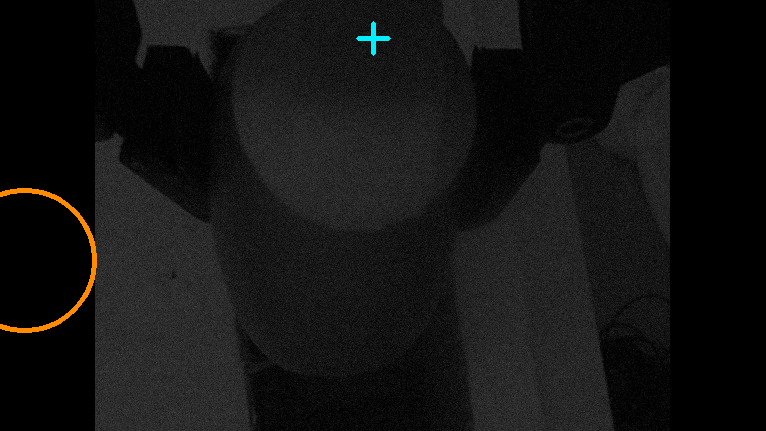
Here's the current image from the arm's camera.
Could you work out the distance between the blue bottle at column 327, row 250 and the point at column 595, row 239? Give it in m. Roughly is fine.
1.15

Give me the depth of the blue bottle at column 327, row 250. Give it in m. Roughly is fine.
0.07

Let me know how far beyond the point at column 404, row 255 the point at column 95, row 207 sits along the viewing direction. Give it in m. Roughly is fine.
0.23

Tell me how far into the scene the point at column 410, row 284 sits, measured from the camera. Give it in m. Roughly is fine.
0.08

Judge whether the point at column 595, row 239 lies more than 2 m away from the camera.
No

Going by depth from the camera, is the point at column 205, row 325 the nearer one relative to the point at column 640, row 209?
Yes

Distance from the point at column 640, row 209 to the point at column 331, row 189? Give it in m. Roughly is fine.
1.25

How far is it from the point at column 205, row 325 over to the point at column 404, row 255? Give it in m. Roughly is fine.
0.29

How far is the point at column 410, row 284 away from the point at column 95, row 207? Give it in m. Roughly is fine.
0.32

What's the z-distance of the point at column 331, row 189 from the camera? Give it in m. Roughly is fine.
0.07

